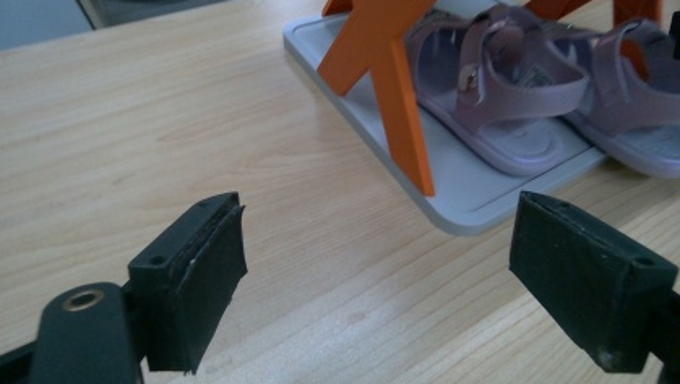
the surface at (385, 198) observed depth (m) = 0.226
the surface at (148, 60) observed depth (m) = 0.310
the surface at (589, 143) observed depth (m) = 0.246
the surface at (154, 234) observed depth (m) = 0.207
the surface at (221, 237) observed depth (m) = 0.082
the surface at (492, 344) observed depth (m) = 0.174
